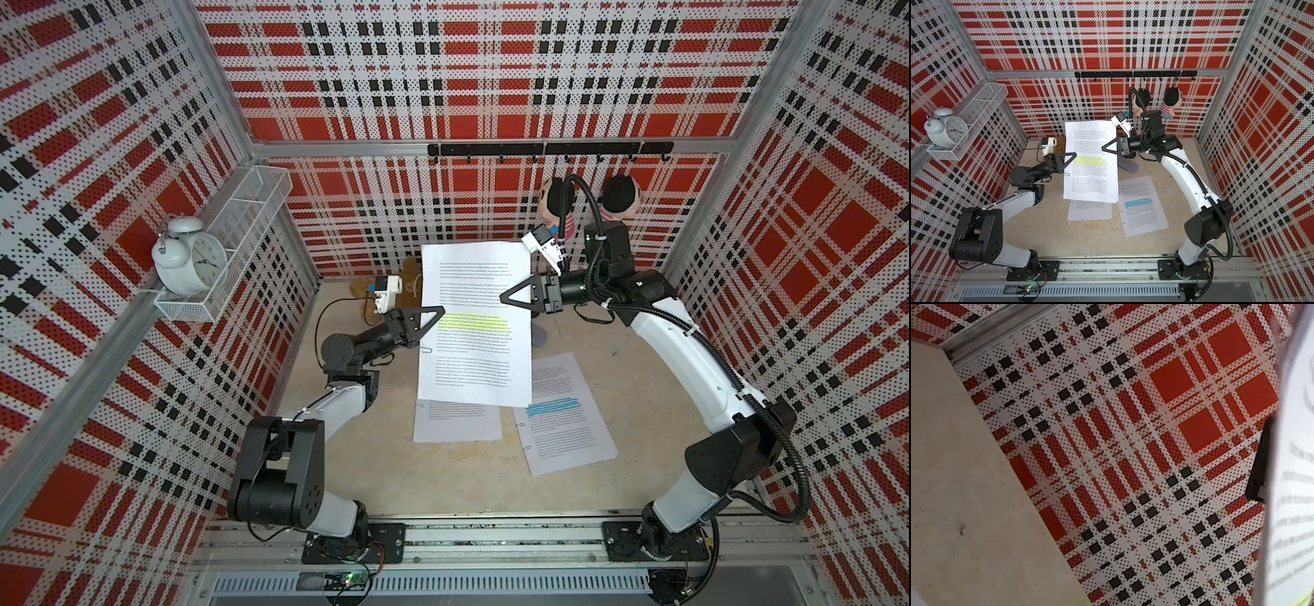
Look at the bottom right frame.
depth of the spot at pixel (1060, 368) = 88.4 centimeters
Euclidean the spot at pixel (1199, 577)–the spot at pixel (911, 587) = 50.3 centimeters
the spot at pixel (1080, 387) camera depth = 87.5 centimeters
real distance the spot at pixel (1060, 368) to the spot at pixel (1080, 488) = 23.9 centimeters
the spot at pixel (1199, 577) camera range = 81.9 centimeters
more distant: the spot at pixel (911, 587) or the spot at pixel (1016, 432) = the spot at pixel (1016, 432)
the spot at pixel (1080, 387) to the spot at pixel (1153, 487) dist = 24.9 centimeters
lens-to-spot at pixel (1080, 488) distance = 88.2 centimeters
